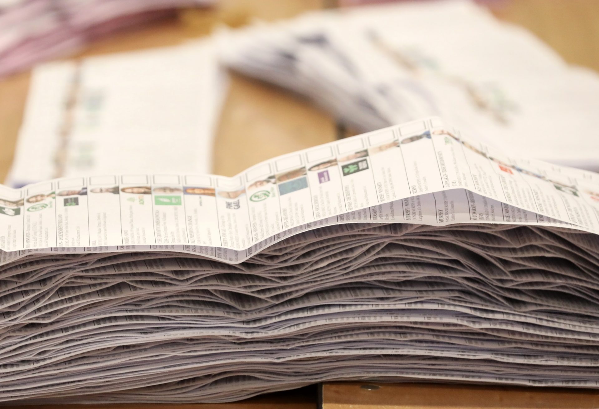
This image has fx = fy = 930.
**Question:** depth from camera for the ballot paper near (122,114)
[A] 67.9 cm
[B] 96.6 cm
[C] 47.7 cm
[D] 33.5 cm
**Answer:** [B]

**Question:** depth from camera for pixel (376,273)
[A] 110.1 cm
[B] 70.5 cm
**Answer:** [B]

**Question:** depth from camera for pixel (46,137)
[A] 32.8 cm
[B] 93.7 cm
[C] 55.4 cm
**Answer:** [B]

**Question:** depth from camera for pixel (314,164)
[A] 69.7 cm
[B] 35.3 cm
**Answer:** [A]

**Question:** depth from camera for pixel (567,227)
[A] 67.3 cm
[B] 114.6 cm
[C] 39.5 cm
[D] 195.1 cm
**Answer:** [A]

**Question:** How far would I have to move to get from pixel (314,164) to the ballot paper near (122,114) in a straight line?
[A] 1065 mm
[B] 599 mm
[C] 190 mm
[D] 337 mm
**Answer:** [D]

